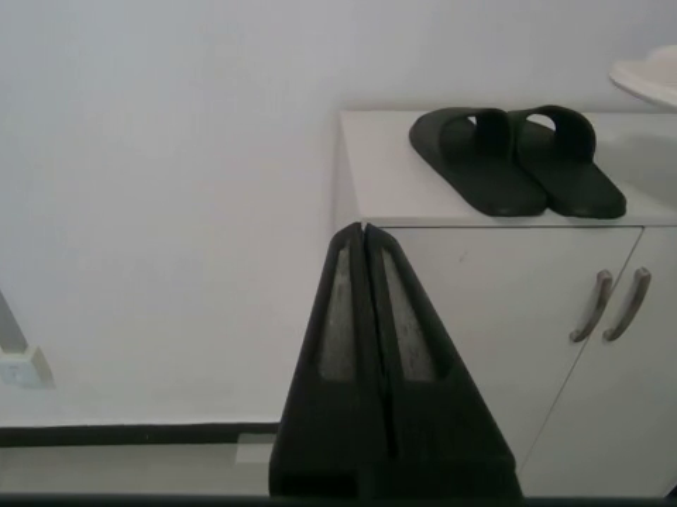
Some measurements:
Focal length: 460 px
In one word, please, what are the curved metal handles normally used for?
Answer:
Opening
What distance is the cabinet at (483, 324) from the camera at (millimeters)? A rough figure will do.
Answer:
387
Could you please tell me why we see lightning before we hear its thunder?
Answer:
Light travels much faster than sound, so the flash reaches us first.
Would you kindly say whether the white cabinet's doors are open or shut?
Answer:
The cabinet doors are shut.
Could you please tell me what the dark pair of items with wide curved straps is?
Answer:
They are a pair of slide sandals.
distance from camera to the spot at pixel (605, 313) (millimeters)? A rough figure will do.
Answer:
395
